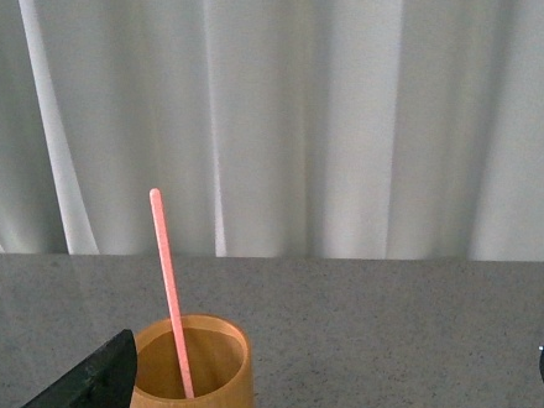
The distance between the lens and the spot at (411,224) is 618mm.
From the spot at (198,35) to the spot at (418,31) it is 236mm.
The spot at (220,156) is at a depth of 585mm.
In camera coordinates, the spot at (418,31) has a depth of 509mm.
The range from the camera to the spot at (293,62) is 549mm.
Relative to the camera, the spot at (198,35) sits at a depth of 557mm.
